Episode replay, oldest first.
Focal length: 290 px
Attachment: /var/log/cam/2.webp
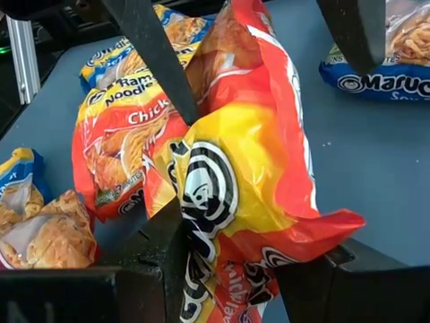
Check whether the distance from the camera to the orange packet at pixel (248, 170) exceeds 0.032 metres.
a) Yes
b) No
a)
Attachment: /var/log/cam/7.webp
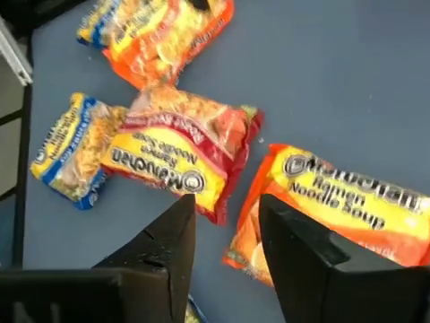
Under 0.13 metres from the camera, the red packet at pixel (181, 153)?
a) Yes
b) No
b)
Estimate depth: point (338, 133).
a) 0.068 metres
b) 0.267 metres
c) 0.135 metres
b)
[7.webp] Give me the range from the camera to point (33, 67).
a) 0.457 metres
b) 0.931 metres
a)
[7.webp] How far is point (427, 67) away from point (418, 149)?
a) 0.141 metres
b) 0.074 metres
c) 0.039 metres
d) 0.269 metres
b)
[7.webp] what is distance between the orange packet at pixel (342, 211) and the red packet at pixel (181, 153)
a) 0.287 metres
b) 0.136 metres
b)
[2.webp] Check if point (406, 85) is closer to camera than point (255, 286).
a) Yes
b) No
b)
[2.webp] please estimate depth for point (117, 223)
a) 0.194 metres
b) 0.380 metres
a)
